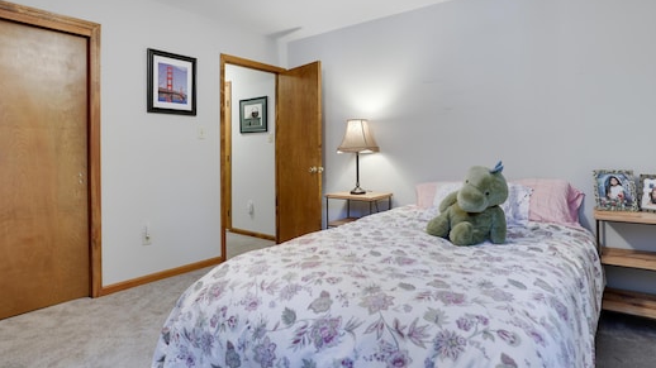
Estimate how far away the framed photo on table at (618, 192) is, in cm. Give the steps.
Opposite edges: (594, 190), (637, 190)
Actual size: about 26.9 cm
Size in pixels = 637 - 594 = 43 px
Focal length: about 360 px
Distance from the camera = focal length * actual size / size in pixels = 360 * 26.9 / 43 = 225.2 cm
